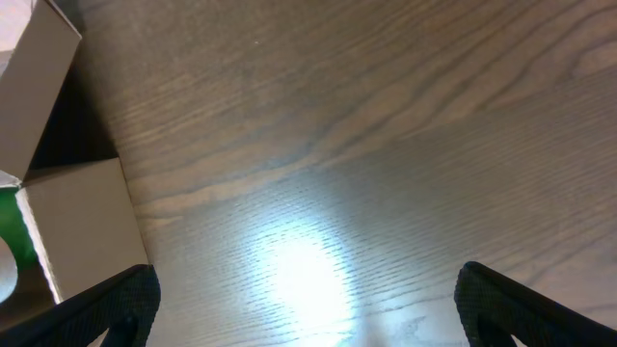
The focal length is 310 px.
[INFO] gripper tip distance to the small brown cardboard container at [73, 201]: 22.3cm.
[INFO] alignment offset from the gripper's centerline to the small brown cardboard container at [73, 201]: Left: 17.5cm, then down: 4.6cm.
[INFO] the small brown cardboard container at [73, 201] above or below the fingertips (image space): Above.
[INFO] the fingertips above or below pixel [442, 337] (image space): Above.
